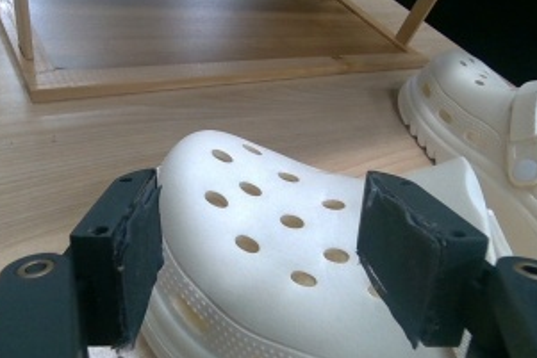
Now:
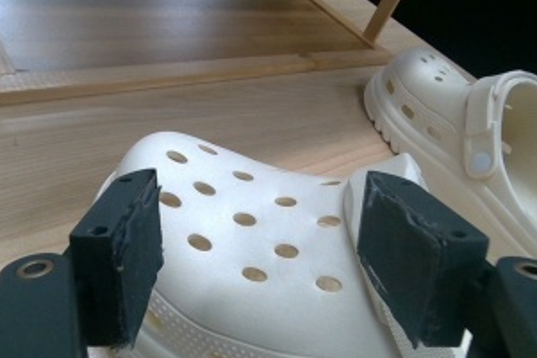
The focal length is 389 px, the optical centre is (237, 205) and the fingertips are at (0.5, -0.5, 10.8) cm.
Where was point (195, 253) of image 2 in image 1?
[242, 255]
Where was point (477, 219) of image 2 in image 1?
[520, 228]
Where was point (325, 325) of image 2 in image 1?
[374, 333]
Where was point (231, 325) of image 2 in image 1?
[278, 330]
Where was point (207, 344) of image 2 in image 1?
[253, 349]
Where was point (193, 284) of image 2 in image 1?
[240, 286]
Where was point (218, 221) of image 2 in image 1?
[265, 223]
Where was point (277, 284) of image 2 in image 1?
[328, 289]
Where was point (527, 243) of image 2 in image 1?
out of view
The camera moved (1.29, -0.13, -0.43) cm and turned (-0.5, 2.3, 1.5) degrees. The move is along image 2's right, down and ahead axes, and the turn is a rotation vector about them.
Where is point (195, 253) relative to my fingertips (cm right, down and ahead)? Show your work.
Match in image 1: (242, 255)
Lens distortion: small
Corrected for the turn = (242, 255) rotated by (0.5, -2.3, -1.5) degrees = (228, 252)
Disparity in x = 228 - 195 = 33 px
Pixels from centre = 228 - 237 = -9 px
Depth = (focal length * move right - pixels from centre * move ahead) / disparity = (389 * 1.29 - (-9) * (-0.43)) / 33 = (501.81 - 3.87) / 33 = 497.94 / 33 = 15.1 cm
Right of the camera = (x - centre x) * depth / focal length = (195 - 237) * 15.1 / 389 = -1.6 cm
Down from the camera = (y - centre y) * depth / focal length = (253 - 205) * 15.1 / 389 = 1.9 cm
Offset = (right, down, depth) - fingertips = (-1.6, 1.9, 15.1) - (0.5, -0.5, 10.8) = (-2.1, 2.4, 4.3) cm
Between the fingers? no
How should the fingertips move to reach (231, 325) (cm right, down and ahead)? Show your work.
Match in image 1: (278, 330)
Lens distortion: small
Corrected for the turn = (278, 330) rotated by (0.5, -2.3, -1.5) degrees = (265, 325)
Disparity in x = 265 - 231 = 34 px
Pixels from centre = 265 - 237 = 28 px
Depth = (focal length * move right - pixels from centre * move ahead) / disparity = (389 * 1.29 - 28 * (-0.43)) / 34 = (501.81 - (-12.04)) / 34 = 513.85 / 34 = 15.1 cm
Right of the camera = (x - centre x) * depth / focal length = (231 - 237) * 15.1 / 389 = -0.2 cm
Down from the camera = (y - centre y) * depth / focal length = (325 - 205) * 15.1 / 389 = 4.7 cm
Offset = (right, down, depth) - fingertips = (-0.2, 4.7, 15.1) - (0.5, -0.5, 10.8) = (-0.7, 5.2, 4.3) cm
Between the fingers? no
